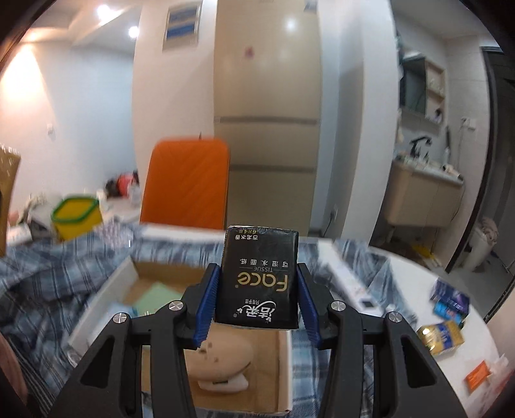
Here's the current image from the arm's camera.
**To grasp the black tissue pack at (256, 294), what opening width is needed? Tell me briefly.**
About 4.3cm across.

**Which is closer to where the photo was taken from, the black tissue pack at (256, 294) or the shallow cardboard box at (272, 376)? Tell me briefly.**
Going with the black tissue pack.

**The shallow cardboard box at (272, 376) to the black tissue pack at (256, 294), how far? Tell me briefly.**
Approximately 14.3cm.

